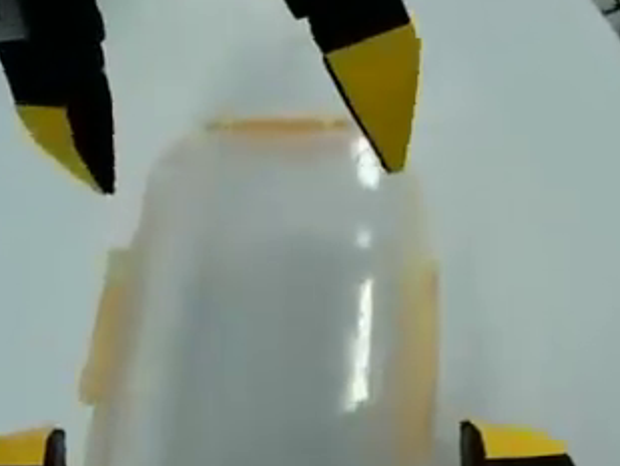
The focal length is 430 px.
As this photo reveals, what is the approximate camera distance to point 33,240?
24.8 centimetres

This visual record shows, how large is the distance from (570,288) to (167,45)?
13.33 inches

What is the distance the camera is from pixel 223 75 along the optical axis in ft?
0.943

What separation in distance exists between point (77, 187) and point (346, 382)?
0.711ft

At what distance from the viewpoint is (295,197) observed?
9.19 inches

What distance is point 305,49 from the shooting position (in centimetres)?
28.8

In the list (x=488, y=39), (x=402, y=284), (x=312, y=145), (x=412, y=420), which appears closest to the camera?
(x=412, y=420)

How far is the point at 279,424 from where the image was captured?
181 millimetres

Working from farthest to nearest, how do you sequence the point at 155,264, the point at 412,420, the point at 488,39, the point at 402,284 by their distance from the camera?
the point at 488,39
the point at 155,264
the point at 402,284
the point at 412,420

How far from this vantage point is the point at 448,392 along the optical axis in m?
0.178

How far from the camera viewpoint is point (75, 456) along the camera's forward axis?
0.180 m

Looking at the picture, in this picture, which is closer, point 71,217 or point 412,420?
point 412,420

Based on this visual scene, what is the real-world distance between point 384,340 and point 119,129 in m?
0.230

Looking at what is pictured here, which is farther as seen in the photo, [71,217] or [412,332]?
[71,217]

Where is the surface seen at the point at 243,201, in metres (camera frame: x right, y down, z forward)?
(-0.037, -0.017, 0.237)

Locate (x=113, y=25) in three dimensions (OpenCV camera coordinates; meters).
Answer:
(-0.189, -0.208, 0.353)

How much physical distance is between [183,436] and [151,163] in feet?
0.554

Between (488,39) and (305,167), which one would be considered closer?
(305,167)

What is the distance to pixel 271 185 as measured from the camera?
23.9 centimetres

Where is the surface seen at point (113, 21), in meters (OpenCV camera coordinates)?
(-0.192, -0.215, 0.357)

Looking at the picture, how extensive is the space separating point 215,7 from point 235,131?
15.8 centimetres

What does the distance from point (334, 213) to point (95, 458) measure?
0.184m

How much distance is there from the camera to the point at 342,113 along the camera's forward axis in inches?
10.07
